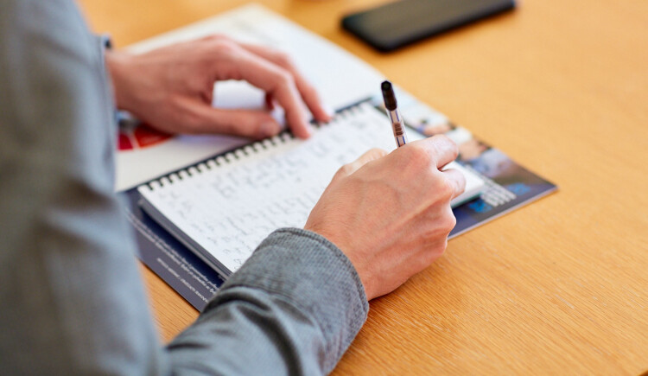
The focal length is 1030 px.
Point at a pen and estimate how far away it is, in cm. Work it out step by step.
Position in the image: (394, 113)
Edge pixels: (384, 81), (402, 145)
Size in pixels = sqrt((402 - 384)^2 + (145 - 81)^2) = 66 px
True size: about 4.4 cm
Depth = focal length * true size / size in pixels = 1030 * 4.4 / 66 = 68.7 cm
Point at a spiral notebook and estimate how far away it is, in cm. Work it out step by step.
Position in the image: (264, 186)
Edge pixels: (158, 222), (415, 131)
Size in pixels = sqrt((415 - 158)^2 + (222 - 131)^2) = 273 px
True size: about 19.6 cm
Depth = focal length * true size / size in pixels = 1030 * 19.6 / 273 = 73.9 cm
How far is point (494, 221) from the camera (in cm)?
72.3
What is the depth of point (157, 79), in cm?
81.7
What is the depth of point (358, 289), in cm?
62.7
